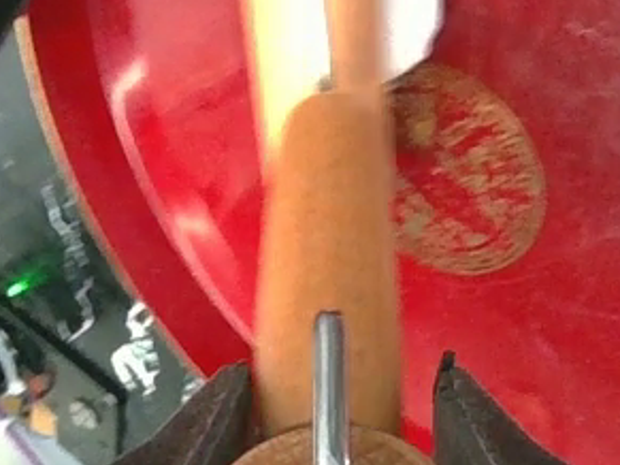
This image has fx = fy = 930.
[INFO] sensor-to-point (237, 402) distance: 12.7 cm
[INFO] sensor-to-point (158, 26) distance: 31.5 cm
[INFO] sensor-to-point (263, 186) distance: 32.3 cm
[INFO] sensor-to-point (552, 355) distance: 27.9 cm
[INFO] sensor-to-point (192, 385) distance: 44.2 cm
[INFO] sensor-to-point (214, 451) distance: 10.6 cm
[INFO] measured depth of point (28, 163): 42.7 cm
